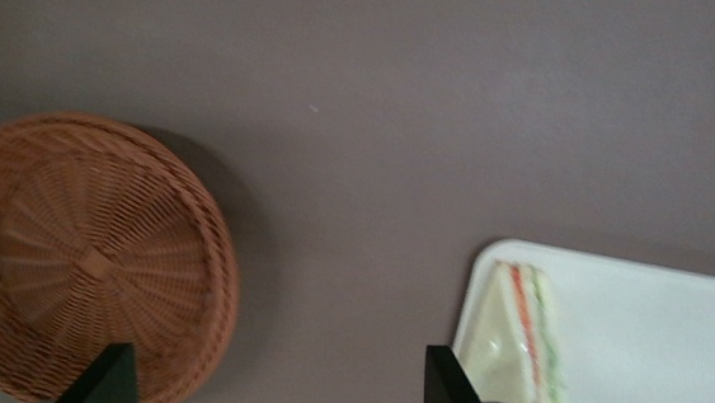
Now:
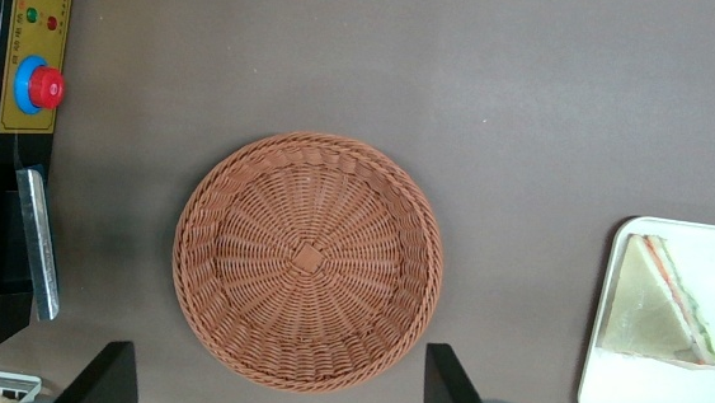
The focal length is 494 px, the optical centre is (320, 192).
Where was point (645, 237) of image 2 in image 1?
[515, 265]
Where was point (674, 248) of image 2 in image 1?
[548, 282]
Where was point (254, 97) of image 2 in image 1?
[37, 67]
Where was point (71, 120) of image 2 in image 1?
out of view
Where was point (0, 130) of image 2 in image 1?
out of view
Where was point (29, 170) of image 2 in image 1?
out of view
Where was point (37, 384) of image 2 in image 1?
out of view
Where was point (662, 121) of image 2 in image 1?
[541, 120]
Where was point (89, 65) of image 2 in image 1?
out of view
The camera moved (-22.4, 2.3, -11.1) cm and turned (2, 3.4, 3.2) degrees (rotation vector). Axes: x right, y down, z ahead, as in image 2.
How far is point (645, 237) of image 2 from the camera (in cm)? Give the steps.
Same point in image 1: (515, 265)
Lens distortion: small
Without the rotation = (515, 265) rotated by (-2, -3.4, -3.2) degrees = (487, 271)
Disparity in x = 487 − 645 = -158 px
Pixels from centre = 487 − 320 = 167 px
Depth = (focal length × move right − pixels from centre × move ahead) ÷ disparity = (494 × (-22.4) − 167 × (-11.1)) ÷ (-158) = (-11065.6 − (-1853.7)) ÷ (-158) = -9211.9 ÷ (-158) = 58.3 cm
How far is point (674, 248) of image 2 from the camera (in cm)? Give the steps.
Same point in image 1: (548, 282)
Lens distortion: small
Without the rotation = (548, 282) rotated by (-2, -3.4, -3.2) degrees = (520, 286)
Disparity in x = 520 − 674 = -154 px
Pixels from centre = 520 − 320 = 200 px
Depth = (focal length × move right − pixels from centre × move ahead) ÷ disparity = (494 × (-22.4) − 200 × (-11.1)) ÷ (-154) = (-11065.6 − (-2220)) ÷ (-154) = -8845.6 ÷ (-154) = 57.4 cm
